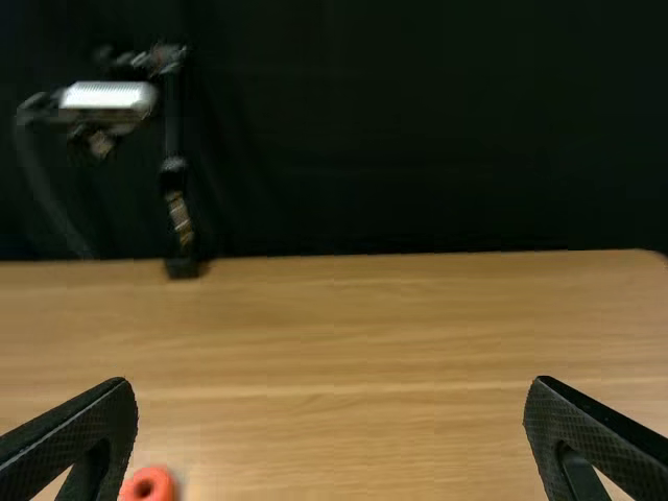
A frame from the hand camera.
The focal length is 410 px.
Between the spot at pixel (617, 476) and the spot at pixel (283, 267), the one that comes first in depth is the spot at pixel (617, 476).
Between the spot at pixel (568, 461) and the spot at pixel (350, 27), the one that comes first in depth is the spot at pixel (568, 461).
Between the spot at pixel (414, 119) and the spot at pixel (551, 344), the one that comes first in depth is the spot at pixel (551, 344).
